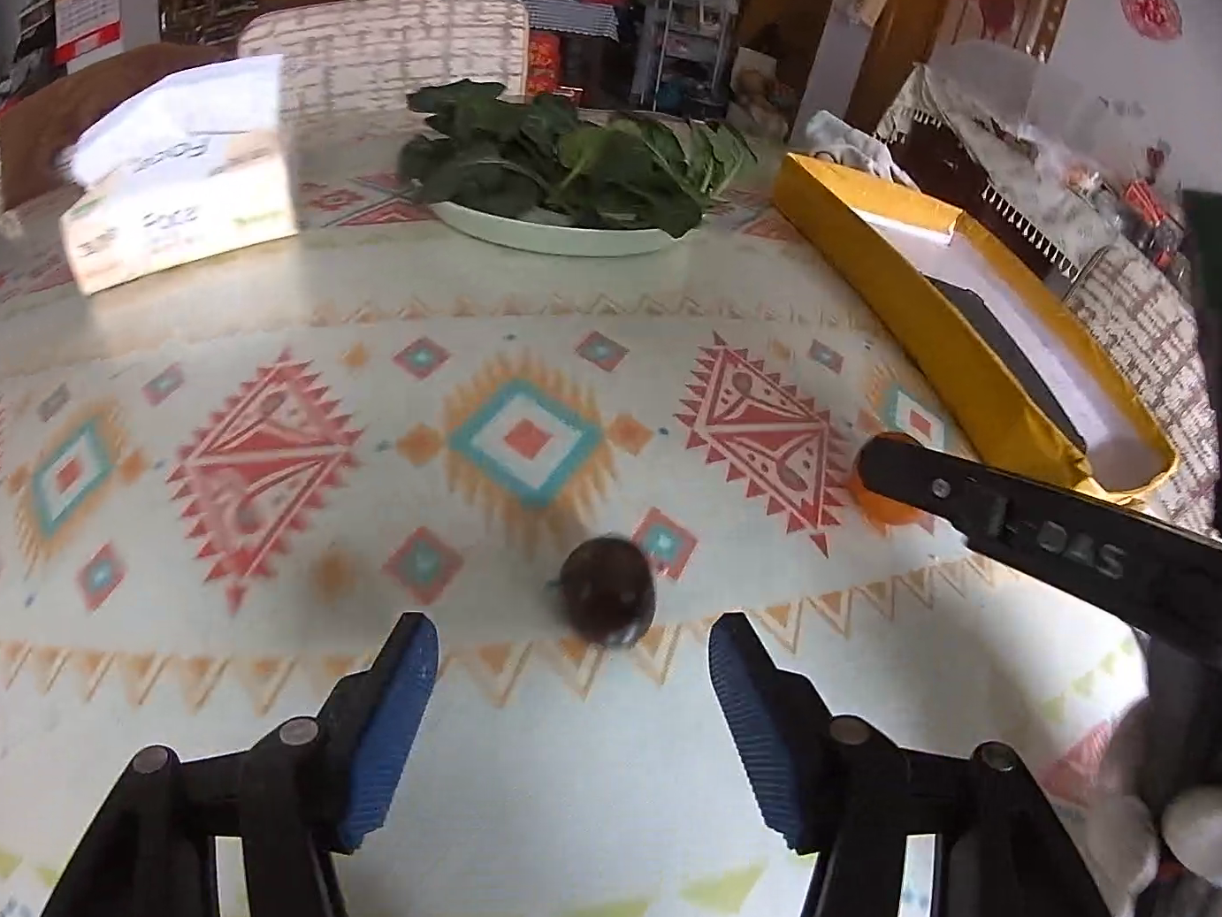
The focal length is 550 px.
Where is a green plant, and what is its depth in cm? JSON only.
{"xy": [499, 157], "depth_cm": 23.6}
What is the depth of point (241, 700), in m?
0.116
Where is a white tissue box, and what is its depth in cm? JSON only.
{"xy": [200, 197], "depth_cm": 20.2}
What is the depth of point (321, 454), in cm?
16.8
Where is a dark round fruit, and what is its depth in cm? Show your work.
Position in the image: (607, 580)
Opposite edges: (607, 537), (607, 645)
Apparent span = 645 - 537 = 108 px
Physical span: about 2.7 cm
Distance from the camera = focal length * physical span / apparent span = 550 * 2.7 / 108 = 13.8 cm
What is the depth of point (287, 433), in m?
0.171
